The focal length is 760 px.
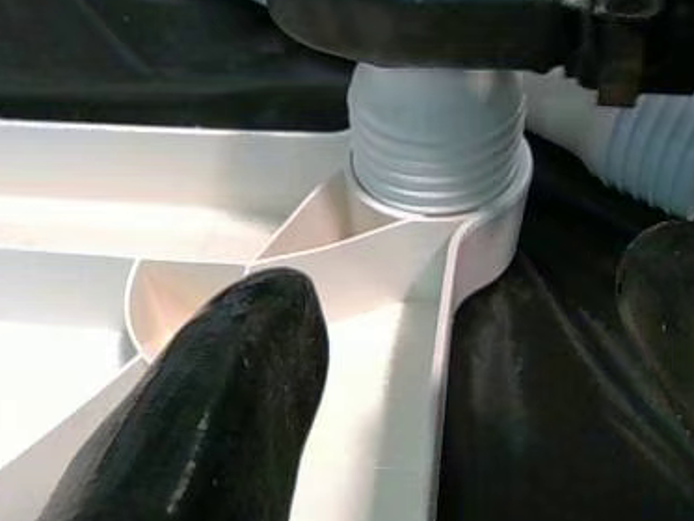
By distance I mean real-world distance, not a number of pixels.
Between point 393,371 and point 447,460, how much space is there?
0.97 inches

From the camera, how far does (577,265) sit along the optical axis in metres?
0.216

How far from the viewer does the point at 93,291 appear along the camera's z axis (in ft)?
0.637

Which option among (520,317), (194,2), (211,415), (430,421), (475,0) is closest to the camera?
(211,415)

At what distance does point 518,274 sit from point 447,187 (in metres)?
0.047

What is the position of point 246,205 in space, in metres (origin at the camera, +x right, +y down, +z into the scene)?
(-0.030, -0.017, 0.229)

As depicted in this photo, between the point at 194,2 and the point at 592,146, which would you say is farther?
the point at 194,2

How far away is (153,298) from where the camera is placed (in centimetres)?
19.2

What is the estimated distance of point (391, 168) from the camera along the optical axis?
0.187 m

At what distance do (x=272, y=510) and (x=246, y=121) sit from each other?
195 mm

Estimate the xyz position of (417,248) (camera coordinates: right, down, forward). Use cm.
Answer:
(1.8, -0.3, 18.7)

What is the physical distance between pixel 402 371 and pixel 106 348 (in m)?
0.075

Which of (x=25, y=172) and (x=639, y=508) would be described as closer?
(x=639, y=508)

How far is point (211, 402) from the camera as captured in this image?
0.070m

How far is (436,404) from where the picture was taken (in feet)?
0.561

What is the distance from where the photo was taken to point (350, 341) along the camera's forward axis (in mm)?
189

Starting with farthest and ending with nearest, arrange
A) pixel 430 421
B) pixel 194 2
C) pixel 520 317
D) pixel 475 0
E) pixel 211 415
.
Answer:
pixel 194 2, pixel 520 317, pixel 430 421, pixel 475 0, pixel 211 415

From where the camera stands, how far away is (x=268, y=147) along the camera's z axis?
0.712ft

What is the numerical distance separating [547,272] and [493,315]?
2.2 centimetres

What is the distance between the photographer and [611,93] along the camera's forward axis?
0.133m

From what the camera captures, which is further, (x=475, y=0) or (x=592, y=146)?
(x=592, y=146)

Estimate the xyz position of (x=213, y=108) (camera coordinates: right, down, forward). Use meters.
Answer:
(-0.046, -0.053, 0.262)
